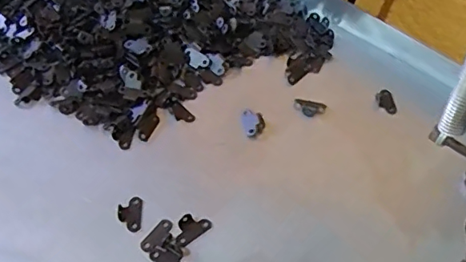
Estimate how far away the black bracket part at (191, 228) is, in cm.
38.9
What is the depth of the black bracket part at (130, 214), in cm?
39.7
